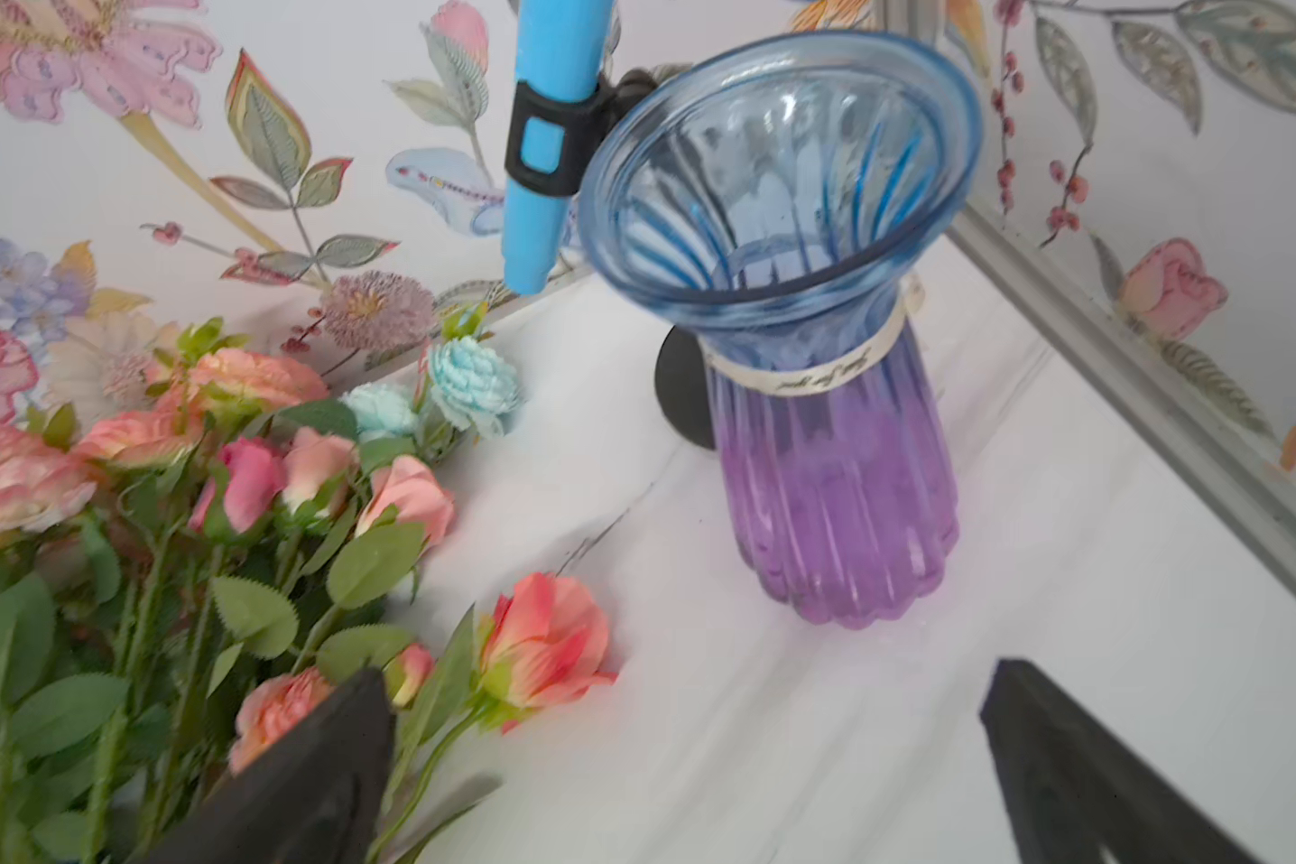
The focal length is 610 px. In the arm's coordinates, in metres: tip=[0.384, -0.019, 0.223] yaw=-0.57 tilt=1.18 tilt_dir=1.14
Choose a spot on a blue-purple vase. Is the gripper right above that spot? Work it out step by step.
Blue-purple vase: at (816, 373)
Where the gripper would land: (845, 836)
Error right in the picture ≈ 0.026 m (measured parallel to the ground, though from here the point appears left of the landing spot)
Error up in the picture ≈ 0.084 m
Picture right, in the arm's axes = (cos(yaw), sin(yaw)) = (cos(-0.57), sin(-0.57)) = (0.842, -0.540)
Picture up, in the arm's axes = (-sin(yaw), cos(yaw)) = (0.540, 0.842)
Move = error right × picture right + error up × picture up = 0.026 × (0.842, -0.540) + 0.084 × (0.540, 0.842) = (0.067, 0.057) m
New position = tip + move = (0.384, -0.019) + (0.067, 0.057) = (0.451, 0.038) m
Length of the move = √(0.067² + 0.057²) = 0.088 m
Lined up (within 0.02 m)? 0.088 ≥ 0.02, so no
